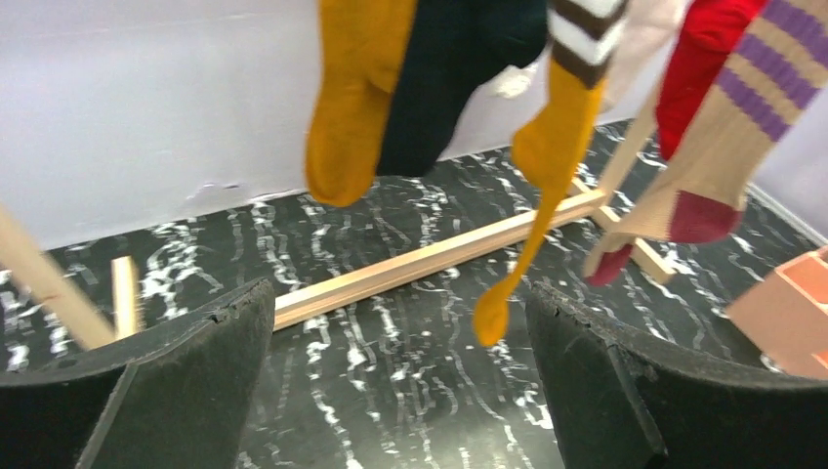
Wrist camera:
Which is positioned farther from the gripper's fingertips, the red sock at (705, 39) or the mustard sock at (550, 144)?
the red sock
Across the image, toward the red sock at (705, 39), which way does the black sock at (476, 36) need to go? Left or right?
right
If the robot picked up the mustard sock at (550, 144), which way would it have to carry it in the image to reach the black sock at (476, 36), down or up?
up
